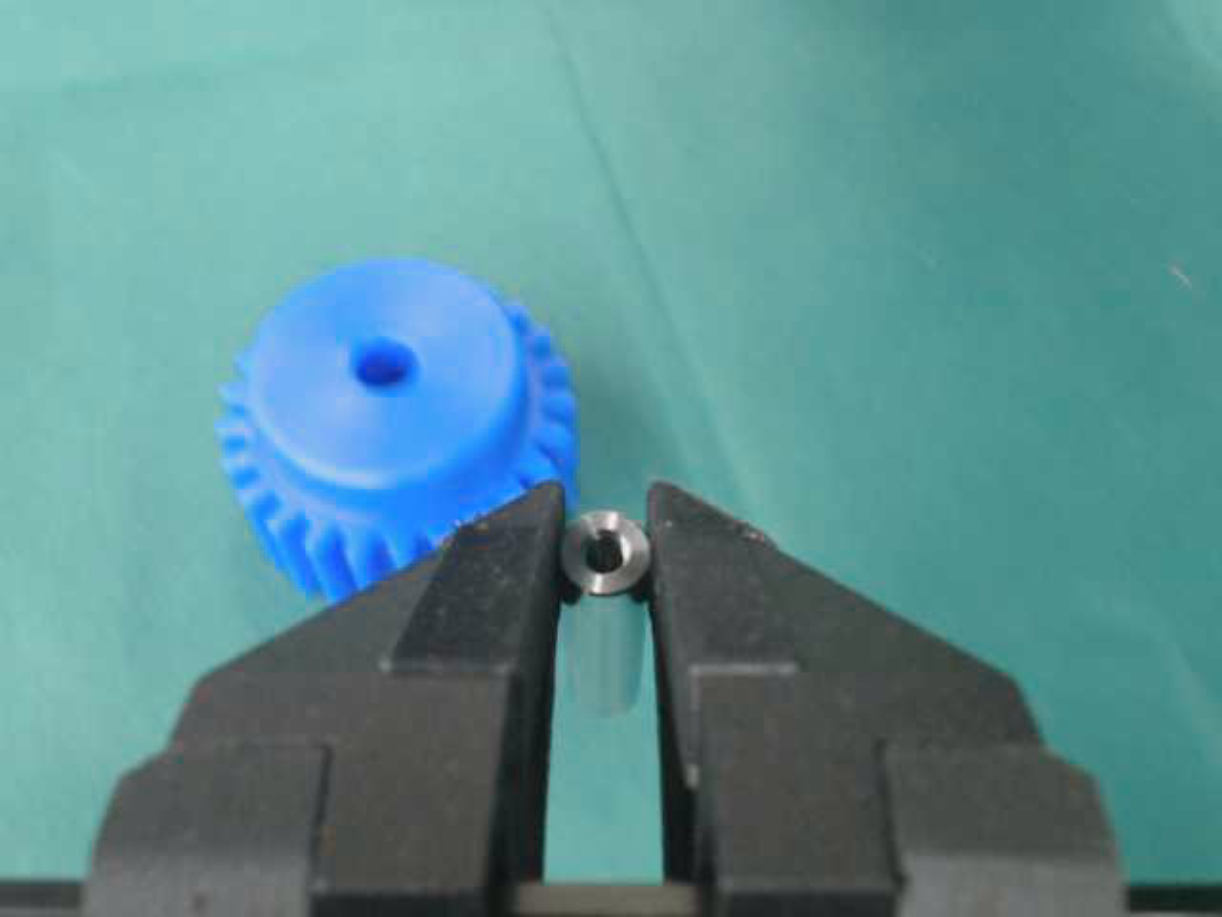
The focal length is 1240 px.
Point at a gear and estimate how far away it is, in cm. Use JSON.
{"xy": [401, 400], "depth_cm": 26.3}
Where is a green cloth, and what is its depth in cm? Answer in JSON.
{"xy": [871, 266], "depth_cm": 34.0}
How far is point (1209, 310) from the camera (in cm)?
33.0
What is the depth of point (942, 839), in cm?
7.9
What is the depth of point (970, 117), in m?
0.370
